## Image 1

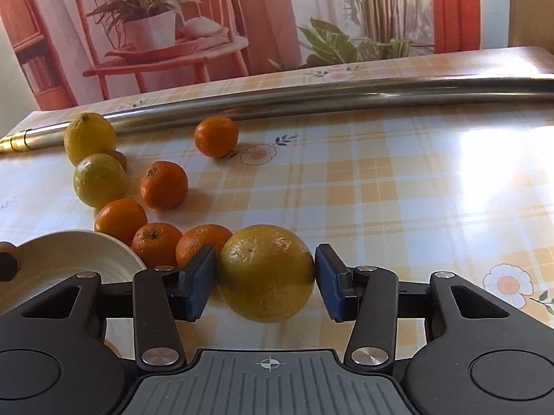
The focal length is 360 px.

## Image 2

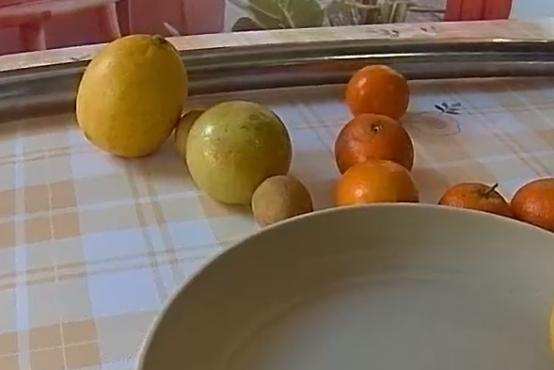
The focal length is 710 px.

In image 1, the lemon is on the left.
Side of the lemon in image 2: left.
